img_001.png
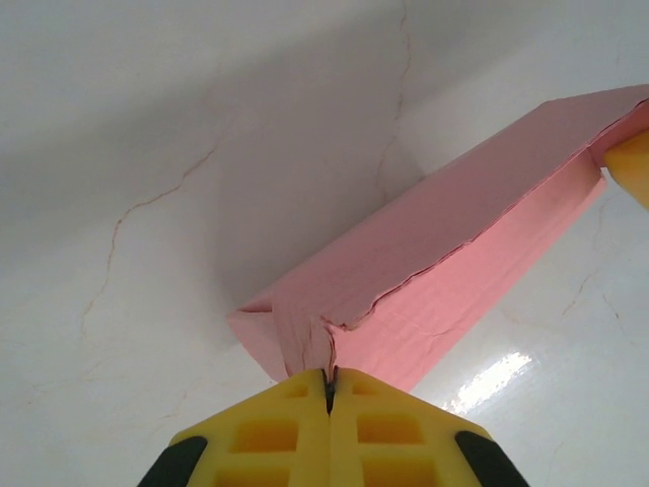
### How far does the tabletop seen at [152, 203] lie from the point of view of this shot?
About 0.228m

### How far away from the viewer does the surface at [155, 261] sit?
About 0.225m

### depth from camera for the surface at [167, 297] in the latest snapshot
About 0.225m

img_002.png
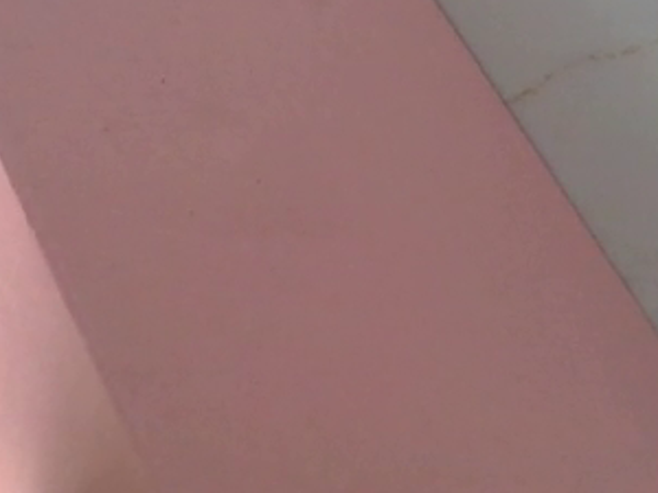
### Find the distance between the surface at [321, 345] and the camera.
About 0.099m

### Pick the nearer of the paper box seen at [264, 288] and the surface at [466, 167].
The paper box seen at [264, 288]

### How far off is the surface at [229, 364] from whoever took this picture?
About 0.089m

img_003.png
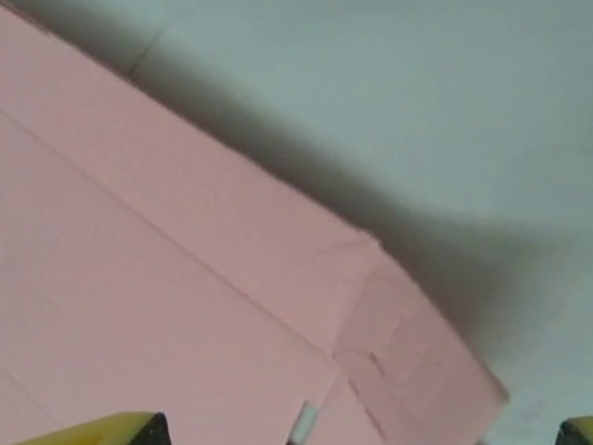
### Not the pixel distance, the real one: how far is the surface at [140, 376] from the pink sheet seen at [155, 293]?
About 0.032m

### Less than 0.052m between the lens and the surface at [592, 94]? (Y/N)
N

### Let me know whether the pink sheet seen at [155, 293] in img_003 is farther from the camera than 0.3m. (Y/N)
N

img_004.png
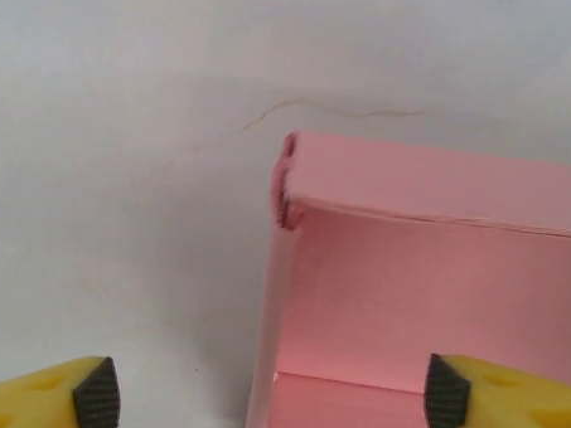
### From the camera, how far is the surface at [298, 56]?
About 0.242m

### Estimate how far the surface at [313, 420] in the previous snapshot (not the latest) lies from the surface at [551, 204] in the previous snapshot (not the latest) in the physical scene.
About 0.091m

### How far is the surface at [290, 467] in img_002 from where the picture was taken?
About 0.086m

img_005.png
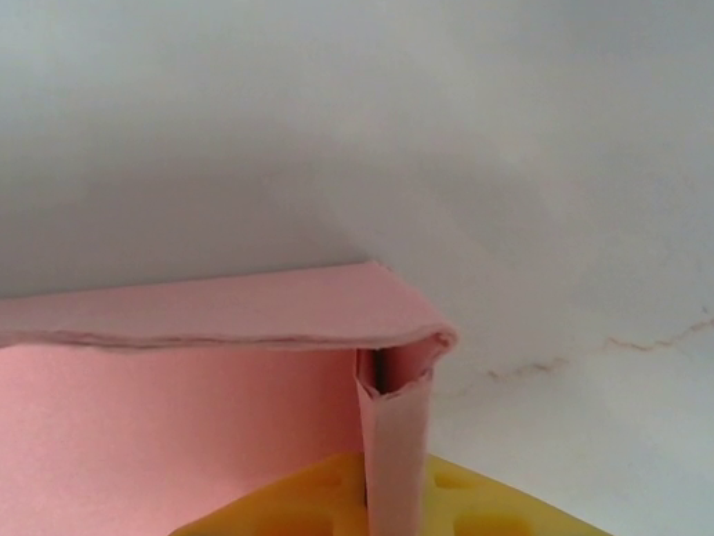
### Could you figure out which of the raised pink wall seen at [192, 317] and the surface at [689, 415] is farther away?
The surface at [689, 415]

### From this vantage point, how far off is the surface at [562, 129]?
About 0.095m

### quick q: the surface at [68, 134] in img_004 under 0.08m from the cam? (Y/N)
N

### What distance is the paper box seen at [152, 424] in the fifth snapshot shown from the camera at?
About 0.090m

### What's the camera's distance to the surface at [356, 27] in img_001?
About 0.260m

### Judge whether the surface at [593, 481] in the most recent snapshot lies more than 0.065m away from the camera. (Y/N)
Y

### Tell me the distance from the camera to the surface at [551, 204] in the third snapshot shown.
About 0.134m

